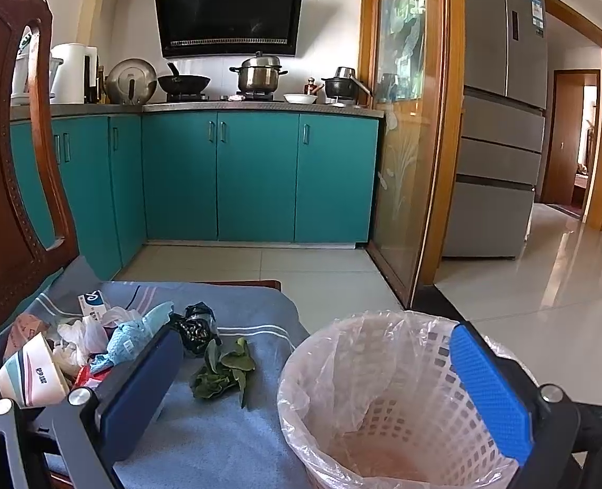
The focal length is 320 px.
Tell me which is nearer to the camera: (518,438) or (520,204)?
(518,438)

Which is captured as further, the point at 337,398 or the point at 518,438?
the point at 337,398

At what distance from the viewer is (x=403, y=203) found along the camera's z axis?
136.0 cm

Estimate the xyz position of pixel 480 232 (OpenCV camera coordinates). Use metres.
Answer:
(1.034, -0.066, 1.665)

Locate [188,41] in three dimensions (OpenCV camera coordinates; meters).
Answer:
(-0.738, -1.285, 1.686)

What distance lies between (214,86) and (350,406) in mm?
1995

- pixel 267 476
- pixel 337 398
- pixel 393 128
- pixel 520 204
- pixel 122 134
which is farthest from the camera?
pixel 520 204

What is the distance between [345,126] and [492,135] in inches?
32.01

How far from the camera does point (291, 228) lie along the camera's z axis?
176.0 cm

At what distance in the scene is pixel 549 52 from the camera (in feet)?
9.33

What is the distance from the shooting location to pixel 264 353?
15.16 inches

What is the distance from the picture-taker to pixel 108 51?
1.69 metres

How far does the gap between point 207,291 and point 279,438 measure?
0.30m

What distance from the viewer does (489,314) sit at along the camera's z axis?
1.24 meters

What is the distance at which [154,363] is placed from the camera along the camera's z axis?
9.4cm

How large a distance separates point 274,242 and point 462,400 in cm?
148.4

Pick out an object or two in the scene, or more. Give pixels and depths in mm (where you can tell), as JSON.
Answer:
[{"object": "grey fridge", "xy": [500, 115], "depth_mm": 1422}, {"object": "wood-framed glass partition", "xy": [410, 115]}]

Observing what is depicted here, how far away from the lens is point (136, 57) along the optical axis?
5.724 feet
